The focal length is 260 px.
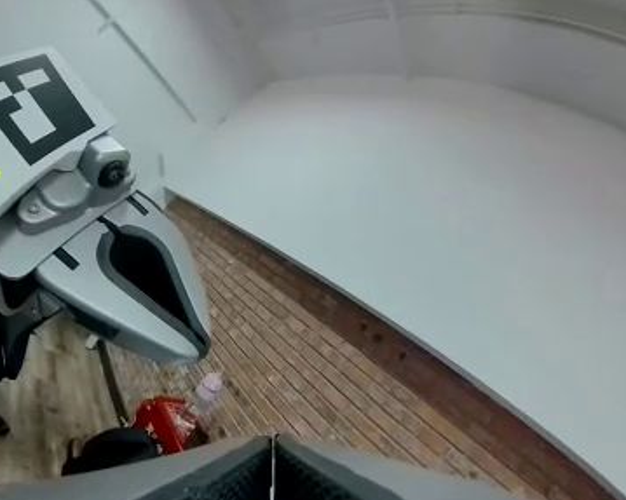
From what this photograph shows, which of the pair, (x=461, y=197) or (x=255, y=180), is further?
(x=255, y=180)

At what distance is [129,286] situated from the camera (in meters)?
0.125

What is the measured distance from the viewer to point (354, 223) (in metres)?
1.219

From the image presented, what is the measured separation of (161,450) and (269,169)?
5.556 feet

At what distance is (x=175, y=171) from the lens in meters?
2.453

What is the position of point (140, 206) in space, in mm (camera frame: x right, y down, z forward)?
(-115, -34, 160)

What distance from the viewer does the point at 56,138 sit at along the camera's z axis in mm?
98

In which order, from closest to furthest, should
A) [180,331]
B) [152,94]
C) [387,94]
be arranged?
[180,331], [387,94], [152,94]

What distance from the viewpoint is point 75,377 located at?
3.755 feet

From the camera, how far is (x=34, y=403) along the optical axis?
740mm

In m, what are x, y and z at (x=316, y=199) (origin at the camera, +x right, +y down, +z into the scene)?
(0.020, -0.263, 1.407)

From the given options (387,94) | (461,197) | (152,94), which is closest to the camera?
(461,197)

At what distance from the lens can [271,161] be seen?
181.5cm

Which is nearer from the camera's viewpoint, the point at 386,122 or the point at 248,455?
the point at 248,455

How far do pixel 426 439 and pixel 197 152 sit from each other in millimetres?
2821

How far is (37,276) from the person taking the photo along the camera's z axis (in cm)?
8.7

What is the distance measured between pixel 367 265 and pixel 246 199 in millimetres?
934

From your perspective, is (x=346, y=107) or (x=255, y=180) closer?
(x=255, y=180)

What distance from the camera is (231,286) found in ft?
4.767

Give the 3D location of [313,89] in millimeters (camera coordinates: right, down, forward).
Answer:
(29, -1450, 2331)

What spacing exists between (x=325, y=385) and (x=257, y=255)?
2.795ft

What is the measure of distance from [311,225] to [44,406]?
66.07 inches

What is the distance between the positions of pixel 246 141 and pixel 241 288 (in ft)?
4.435
